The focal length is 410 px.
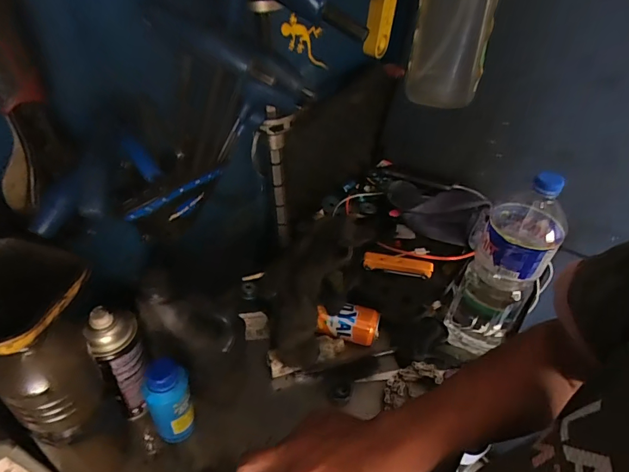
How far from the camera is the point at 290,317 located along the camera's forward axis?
606 millimetres

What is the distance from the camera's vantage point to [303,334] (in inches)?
23.69

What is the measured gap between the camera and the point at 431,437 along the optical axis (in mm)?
345

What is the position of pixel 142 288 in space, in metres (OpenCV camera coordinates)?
(-0.192, 0.058, 0.451)

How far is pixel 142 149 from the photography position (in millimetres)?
334

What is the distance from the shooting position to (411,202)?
2.589ft

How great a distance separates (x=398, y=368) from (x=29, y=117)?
0.544 m

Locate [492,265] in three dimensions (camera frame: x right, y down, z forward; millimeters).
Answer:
(227, 38, 516)

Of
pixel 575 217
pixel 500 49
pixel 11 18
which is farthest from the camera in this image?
pixel 575 217

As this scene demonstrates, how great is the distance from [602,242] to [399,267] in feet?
1.314

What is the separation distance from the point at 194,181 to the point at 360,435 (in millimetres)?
300

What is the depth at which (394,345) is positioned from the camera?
624 millimetres

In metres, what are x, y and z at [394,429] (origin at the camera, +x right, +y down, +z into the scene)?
(0.069, 0.167, 0.349)

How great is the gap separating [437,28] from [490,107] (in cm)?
46.4

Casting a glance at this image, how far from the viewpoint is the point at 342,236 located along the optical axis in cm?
66.1

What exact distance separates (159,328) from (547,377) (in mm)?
410

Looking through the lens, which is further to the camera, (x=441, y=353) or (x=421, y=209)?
(x=421, y=209)

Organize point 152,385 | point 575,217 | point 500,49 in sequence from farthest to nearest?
point 575,217 → point 500,49 → point 152,385

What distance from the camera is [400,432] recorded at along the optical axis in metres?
0.346

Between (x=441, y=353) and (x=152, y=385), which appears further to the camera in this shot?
(x=441, y=353)

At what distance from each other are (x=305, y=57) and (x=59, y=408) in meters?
0.523

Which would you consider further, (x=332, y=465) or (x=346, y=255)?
(x=346, y=255)

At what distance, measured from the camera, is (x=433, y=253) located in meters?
0.694
